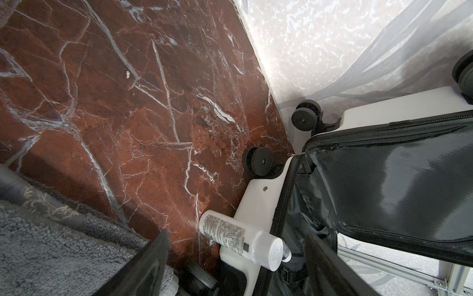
Roughly how long would you say the white bottle at 247,239 is, in centimeters? Just the number.
14.2

Along the viewing direction, how far away is the white bottle at 247,239, in centimeters? Just the number.
21.7

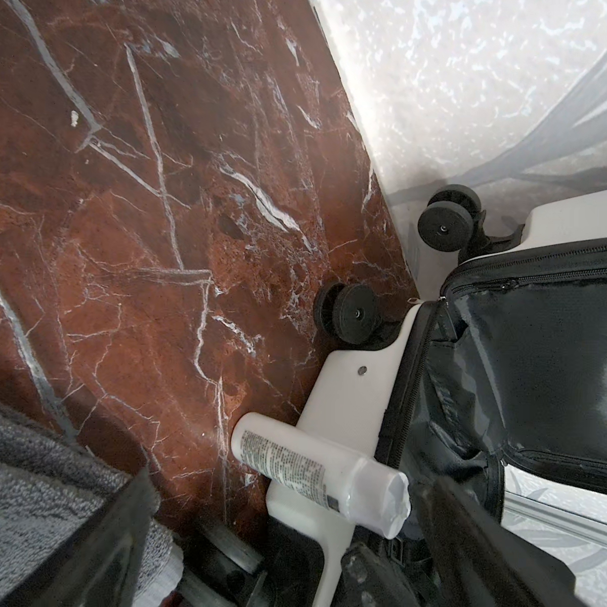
Roughly how long would you say the white tube at 319,469 is, in centimeters? Just the number.
14.2

Along the viewing direction, how far away is the white tube at 319,469, in centimeters? Just the number.
22.3

